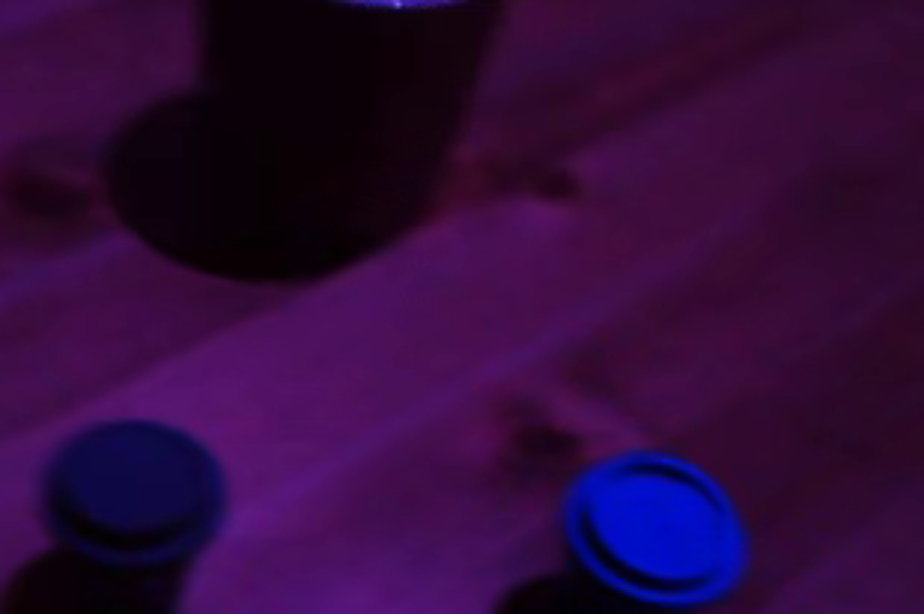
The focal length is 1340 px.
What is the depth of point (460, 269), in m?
0.38
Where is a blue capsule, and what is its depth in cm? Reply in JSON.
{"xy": [654, 549], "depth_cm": 27.1}
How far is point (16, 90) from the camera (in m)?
0.40
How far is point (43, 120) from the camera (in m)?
0.39
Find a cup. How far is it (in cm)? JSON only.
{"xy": [356, 34], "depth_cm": 31.0}
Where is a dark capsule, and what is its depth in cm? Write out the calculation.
Position in the image: (135, 511)
Edge pixels: (45, 473), (198, 553)
Size in the image = √((198 - 45)² + (553 - 473)²) = 173 px
Actual size ≈ 3.5 cm
Depth = focal length · actual size / size in the image = 1340 · 3.5 / 173 = 27.1 cm
